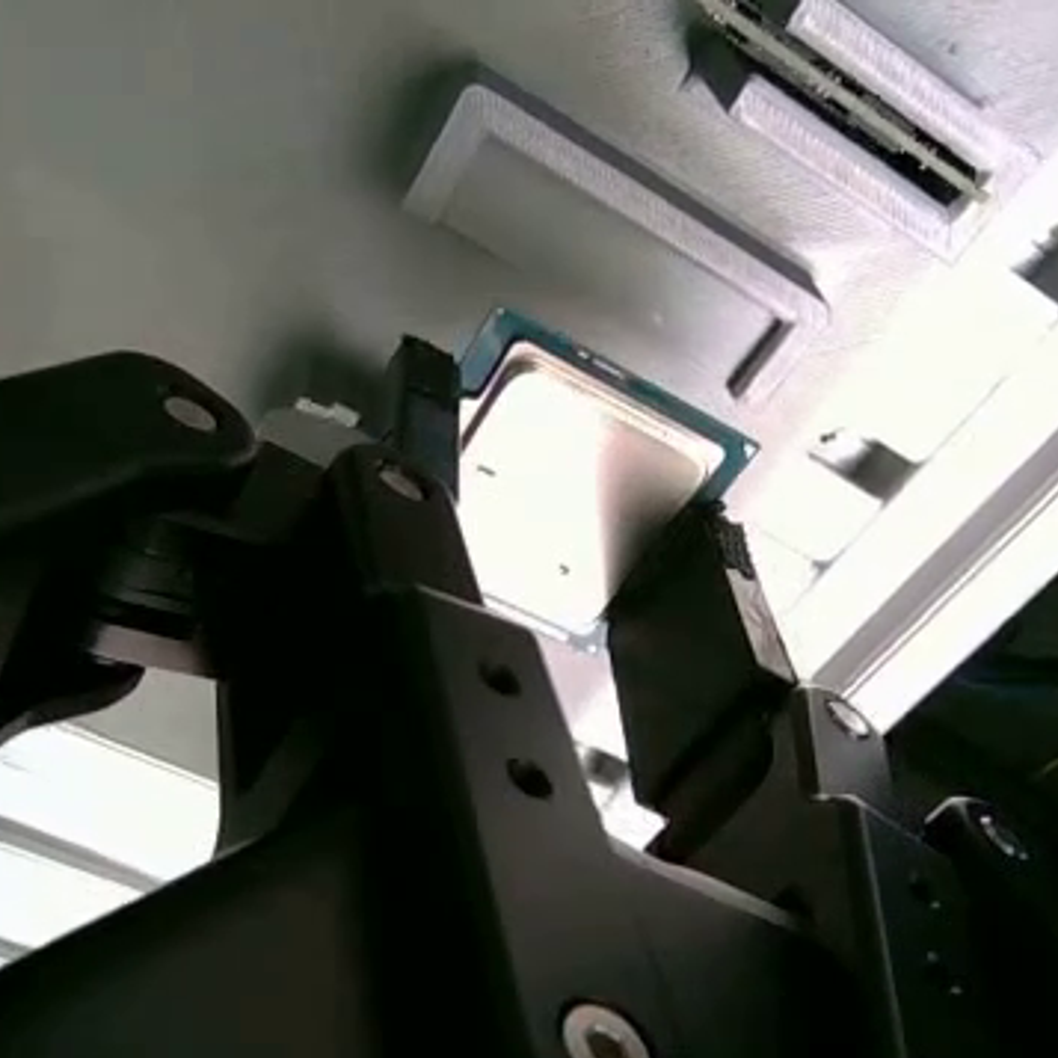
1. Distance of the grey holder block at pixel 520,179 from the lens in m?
Close to 0.151 m.
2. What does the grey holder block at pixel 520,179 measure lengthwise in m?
Around 0.057 m long.
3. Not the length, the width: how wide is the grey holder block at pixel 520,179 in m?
Looks like 0.018 m.
